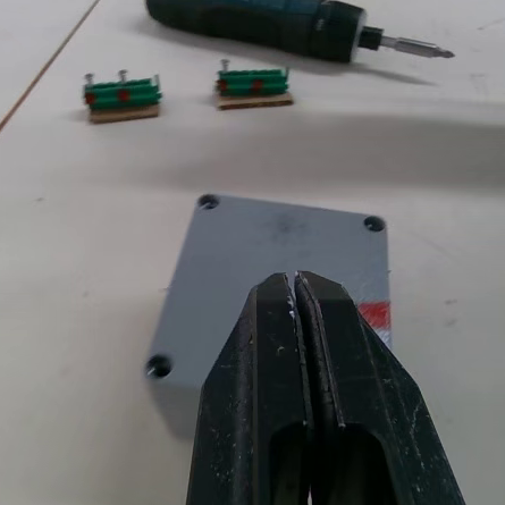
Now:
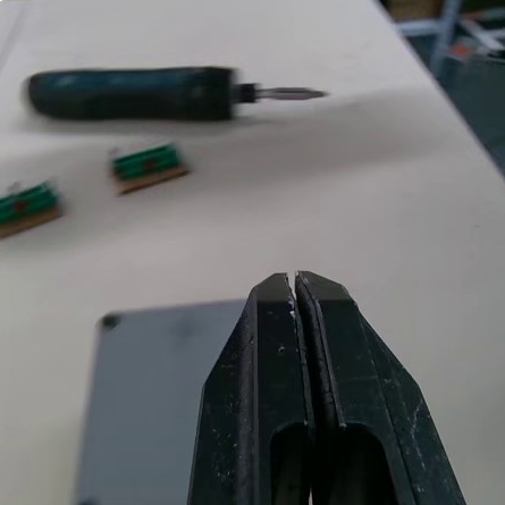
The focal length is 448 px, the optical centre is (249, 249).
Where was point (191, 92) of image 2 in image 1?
[314, 23]
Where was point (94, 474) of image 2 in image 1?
[172, 334]
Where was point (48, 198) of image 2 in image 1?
[152, 93]
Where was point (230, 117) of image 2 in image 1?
[349, 60]
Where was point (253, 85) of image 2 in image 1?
[381, 31]
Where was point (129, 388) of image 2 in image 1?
[220, 266]
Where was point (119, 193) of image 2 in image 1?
[220, 107]
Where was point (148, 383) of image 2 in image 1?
[239, 265]
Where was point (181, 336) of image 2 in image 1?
[280, 231]
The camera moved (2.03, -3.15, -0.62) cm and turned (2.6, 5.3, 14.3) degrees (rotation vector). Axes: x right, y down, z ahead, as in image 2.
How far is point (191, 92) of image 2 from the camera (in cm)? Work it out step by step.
Same point in image 1: (314, 23)
Lens distortion: small
With the camera's turn undone = (314, 23) rotated by (-2.6, -5.3, -14.3) degrees = (218, 45)
Disparity in y = 45 - 92 = -47 px
Pixels from centre = 45 - 249 = -204 px
Depth = (focal length * move down - pixels from centre * move ahead) / disparity = (448 * (-3.15) - (-204) * (-0.62)) / (-47) = (-1411.2 - 126.48) / (-47) = -1537.68 / (-47) = 32.7 cm
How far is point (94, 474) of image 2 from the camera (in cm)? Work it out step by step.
Same point in image 1: (172, 334)
Lens distortion: small
With the camera's turn undone = (172, 334) rotated by (-2.6, -5.3, -14.3) degrees = (155, 379)
Disparity in y = 379 - 474 = -95 px
Pixels from centre = 379 - 249 = 130 px
Depth = (focal length * move down - pixels from centre * move ahead) / disparity = (448 * (-3.15) - 130 * (-0.62)) / (-95) = (-1411.2 - (-80.6)) / (-95) = -1330.6 / (-95) = 14.0 cm
